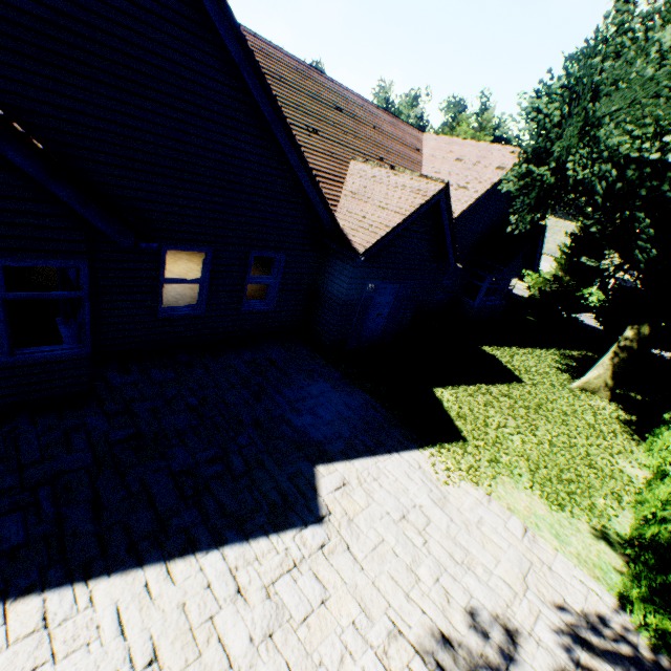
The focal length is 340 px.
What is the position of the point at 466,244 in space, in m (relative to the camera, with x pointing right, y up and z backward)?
(5.97, 4.15, -15.34)

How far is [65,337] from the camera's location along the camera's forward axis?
5.79 metres

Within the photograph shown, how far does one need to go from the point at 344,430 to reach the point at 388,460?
1094 mm

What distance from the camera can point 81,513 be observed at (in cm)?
434

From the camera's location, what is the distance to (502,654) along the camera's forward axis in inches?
166

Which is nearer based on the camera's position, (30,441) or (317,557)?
(317,557)

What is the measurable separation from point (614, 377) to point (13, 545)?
16.6 m

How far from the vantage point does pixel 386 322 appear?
38.4ft

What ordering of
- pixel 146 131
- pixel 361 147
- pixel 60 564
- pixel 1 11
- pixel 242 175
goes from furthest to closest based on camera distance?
pixel 361 147
pixel 242 175
pixel 146 131
pixel 1 11
pixel 60 564

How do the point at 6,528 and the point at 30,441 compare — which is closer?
the point at 6,528

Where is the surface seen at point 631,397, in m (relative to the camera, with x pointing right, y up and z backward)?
(12.17, -2.56, -13.79)

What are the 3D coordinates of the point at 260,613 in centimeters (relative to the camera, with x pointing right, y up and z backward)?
(-87, -325, -391)

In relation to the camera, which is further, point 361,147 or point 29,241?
point 361,147

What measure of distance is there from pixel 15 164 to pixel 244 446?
5.06m

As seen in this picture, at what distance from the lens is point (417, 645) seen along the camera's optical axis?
4.07 meters

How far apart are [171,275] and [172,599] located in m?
10.6

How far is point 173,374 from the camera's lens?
23.8 ft

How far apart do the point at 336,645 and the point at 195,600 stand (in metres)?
1.69

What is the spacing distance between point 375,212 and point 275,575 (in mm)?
8149

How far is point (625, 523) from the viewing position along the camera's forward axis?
23.0 ft

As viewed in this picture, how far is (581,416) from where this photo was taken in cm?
1095

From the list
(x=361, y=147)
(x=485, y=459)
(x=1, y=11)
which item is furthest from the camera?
(x=361, y=147)

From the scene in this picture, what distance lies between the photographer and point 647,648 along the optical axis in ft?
15.8
